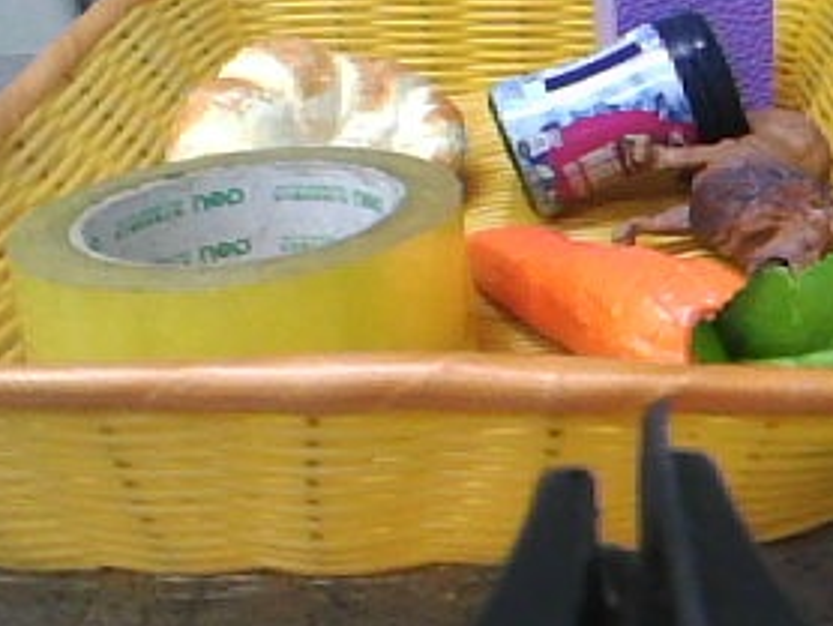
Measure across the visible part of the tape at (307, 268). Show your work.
True size: about 10.4 cm
Edges: (10, 262), (462, 245)
Apparent size = sqrt((462 - 10)^2 + (262 - 245)^2) = 452 px
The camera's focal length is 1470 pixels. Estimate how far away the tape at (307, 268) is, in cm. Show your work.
Depth = focal length * true size / apparent size = 1470 * 10.4 / 452 = 33.8 cm
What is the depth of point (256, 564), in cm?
31.4
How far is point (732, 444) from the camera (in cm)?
28.7
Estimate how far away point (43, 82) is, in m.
0.481
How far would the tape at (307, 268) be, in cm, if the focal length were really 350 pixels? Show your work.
Depth = focal length * true size / apparent size = 350 * 10.4 / 452 = 8.1 cm
